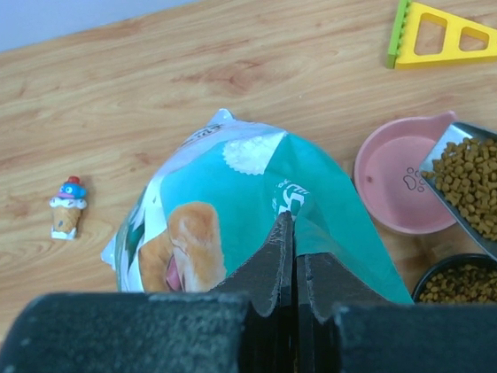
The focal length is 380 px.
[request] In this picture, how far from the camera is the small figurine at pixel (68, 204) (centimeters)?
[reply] 47.0
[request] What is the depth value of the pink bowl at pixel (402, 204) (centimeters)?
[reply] 41.5
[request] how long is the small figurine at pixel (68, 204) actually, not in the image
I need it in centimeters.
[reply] 7.6
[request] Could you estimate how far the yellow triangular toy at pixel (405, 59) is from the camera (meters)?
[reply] 0.477
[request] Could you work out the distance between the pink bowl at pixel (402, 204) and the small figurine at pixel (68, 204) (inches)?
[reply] 15.8
